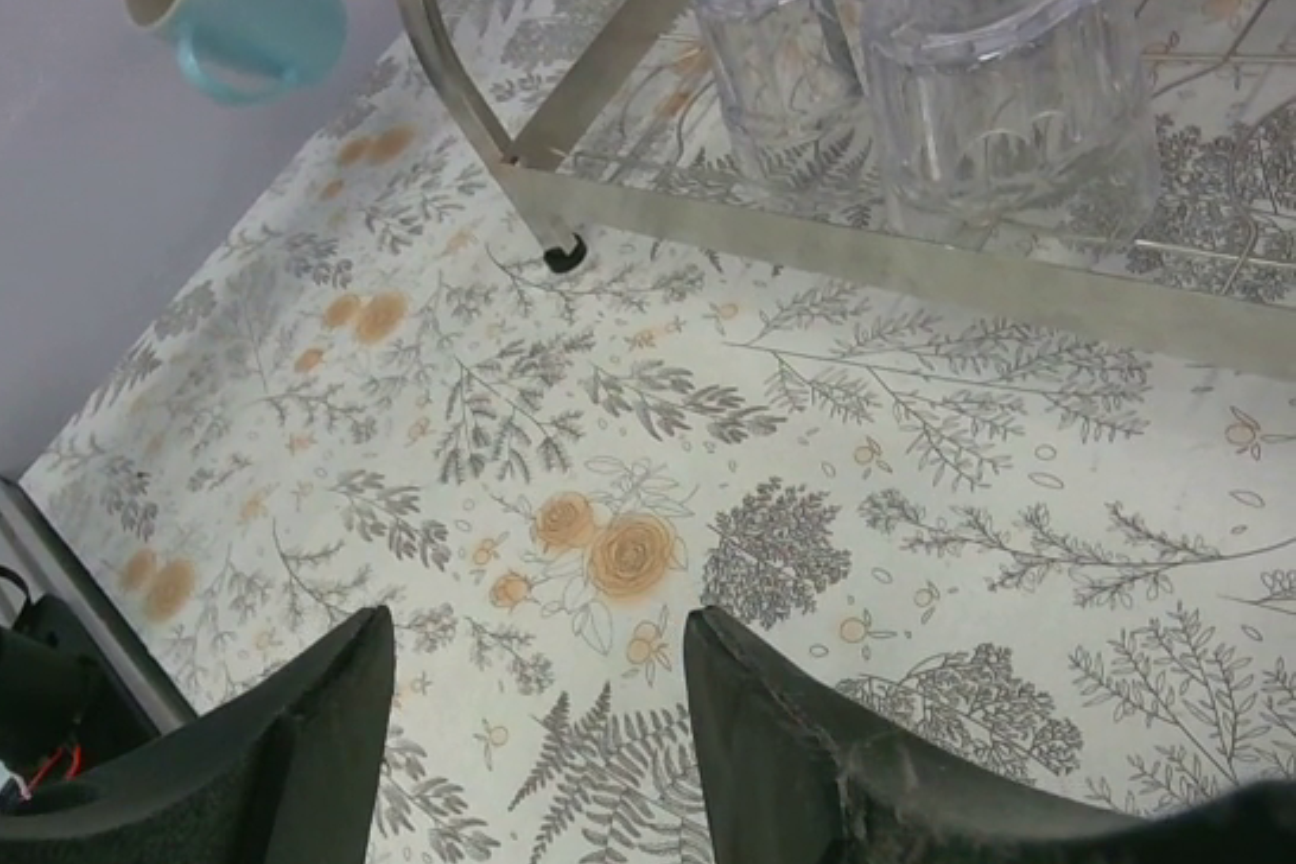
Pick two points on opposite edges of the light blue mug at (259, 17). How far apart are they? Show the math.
Actual span: about 11.8 cm
Edges: (131, 17), (345, 17)
Span in the image = 345 - 131 = 214 px
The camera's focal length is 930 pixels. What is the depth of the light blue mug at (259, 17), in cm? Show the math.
Distance = focal length * actual span / span in the image = 930 * 11.8 / 214 = 51.3 cm
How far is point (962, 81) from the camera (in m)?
0.252
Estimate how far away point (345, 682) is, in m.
0.114
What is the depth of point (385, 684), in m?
0.141
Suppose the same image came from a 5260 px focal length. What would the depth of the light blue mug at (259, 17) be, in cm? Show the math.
Distance = focal length * actual span / span in the image = 5260 * 11.8 / 214 = 290.0 cm
